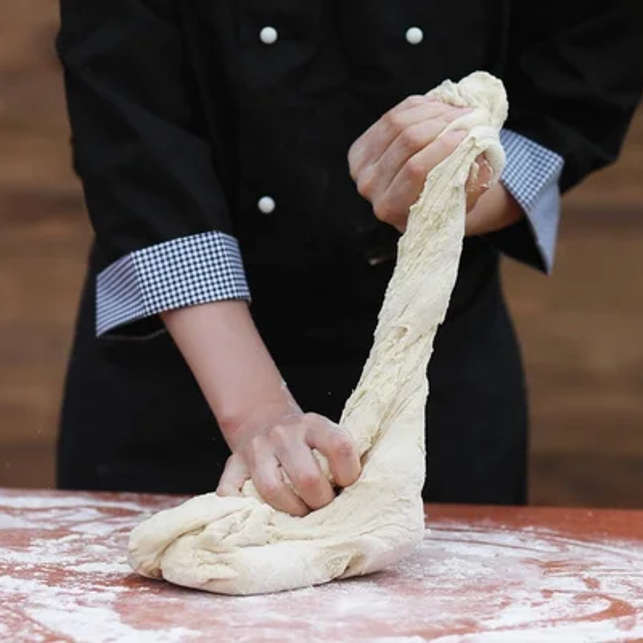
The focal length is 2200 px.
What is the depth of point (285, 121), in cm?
192.2
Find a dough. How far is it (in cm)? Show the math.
Position in the image: (370, 415)
Edge pixels: (249, 593), (505, 97)
Apparent size = sqrt((505 - 249)**2 + (593 - 97)**2) = 558 px
Real size ~ 41.4 cm
Distance from the camera = focal length * real size / apparent size = 2200 * 41.4 / 558 = 163.2 cm
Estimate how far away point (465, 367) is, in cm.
204.2
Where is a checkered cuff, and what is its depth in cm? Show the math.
Position in the image: (169, 278)
Edge pixels: (97, 301), (240, 258)
Apparent size = sqrt((240 - 97)**2 + (301 - 258)**2) = 149 px
Real size ~ 12.1 cm
Distance from the camera = focal length * real size / apparent size = 2200 * 12.1 / 149 = 178.7 cm
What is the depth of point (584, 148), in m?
1.956
